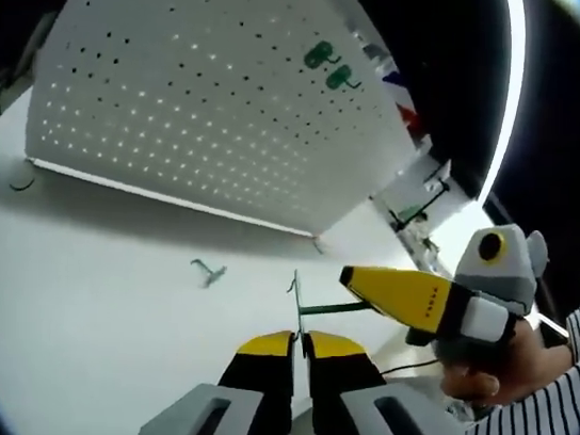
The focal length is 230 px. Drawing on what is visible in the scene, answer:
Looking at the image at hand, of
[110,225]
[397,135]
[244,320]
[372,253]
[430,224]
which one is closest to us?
[110,225]

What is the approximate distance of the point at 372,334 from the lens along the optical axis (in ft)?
1.70

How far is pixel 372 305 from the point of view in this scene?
88mm

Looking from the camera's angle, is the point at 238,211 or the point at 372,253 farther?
the point at 372,253

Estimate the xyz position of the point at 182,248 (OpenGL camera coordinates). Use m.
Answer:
(-0.160, -0.046, -0.309)

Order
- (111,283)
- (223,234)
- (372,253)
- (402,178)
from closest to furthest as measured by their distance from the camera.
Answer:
(111,283)
(223,234)
(372,253)
(402,178)

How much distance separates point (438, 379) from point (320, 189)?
44.8 cm

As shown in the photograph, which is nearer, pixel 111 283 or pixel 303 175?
pixel 111 283

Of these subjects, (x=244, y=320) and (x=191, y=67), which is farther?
(x=244, y=320)

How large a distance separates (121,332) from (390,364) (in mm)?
611

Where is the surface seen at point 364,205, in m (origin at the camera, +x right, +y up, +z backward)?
(0.552, 0.094, -1.632)

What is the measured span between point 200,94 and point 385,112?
314 millimetres

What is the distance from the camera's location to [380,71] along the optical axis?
2.44 metres

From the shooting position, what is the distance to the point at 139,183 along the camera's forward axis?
0.948 feet

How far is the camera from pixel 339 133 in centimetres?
36.9

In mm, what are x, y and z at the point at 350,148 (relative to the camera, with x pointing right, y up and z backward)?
(114, 132, -410)

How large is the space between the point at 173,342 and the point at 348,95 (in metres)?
0.41

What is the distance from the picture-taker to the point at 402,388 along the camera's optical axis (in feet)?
0.16

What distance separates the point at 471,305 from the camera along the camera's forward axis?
0.08 metres

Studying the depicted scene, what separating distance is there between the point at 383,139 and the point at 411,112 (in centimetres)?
438.7

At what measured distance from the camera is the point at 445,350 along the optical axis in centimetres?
8.6

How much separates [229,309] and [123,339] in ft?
0.53

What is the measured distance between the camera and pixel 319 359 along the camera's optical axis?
73 mm
